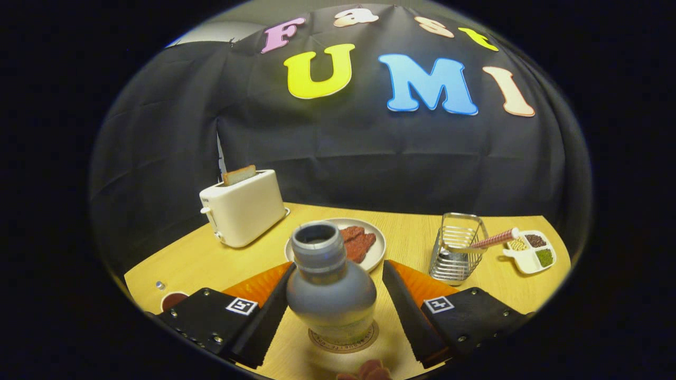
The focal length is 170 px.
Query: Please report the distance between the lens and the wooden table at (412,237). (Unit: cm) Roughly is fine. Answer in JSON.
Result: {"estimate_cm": 38}
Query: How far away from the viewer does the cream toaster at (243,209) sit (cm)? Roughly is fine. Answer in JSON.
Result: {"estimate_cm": 37}
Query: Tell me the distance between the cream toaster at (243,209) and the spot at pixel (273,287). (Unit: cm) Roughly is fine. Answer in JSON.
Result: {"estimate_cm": 34}
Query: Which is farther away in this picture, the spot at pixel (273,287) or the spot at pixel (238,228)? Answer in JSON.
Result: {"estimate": "spot at pixel (238,228)"}
